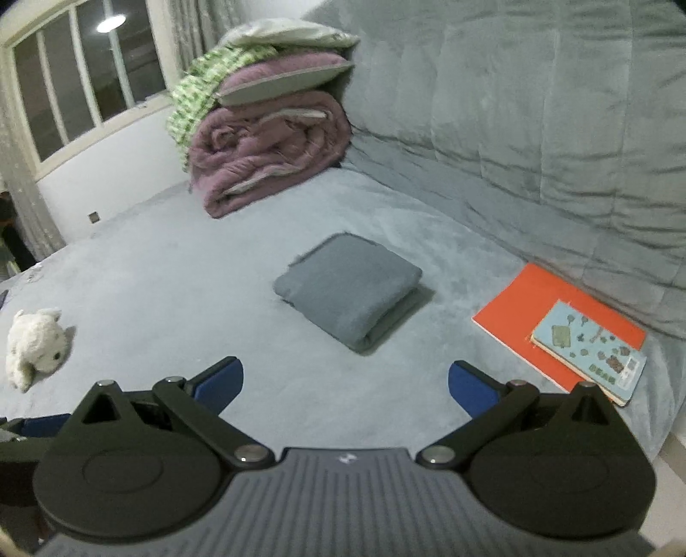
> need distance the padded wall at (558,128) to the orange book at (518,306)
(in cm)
28.5 cm
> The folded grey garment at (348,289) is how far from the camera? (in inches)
16.4 in
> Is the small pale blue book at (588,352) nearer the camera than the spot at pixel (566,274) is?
yes
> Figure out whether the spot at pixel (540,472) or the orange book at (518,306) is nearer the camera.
the spot at pixel (540,472)
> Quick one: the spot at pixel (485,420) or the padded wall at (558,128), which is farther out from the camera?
the padded wall at (558,128)
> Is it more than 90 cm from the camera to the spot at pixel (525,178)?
no
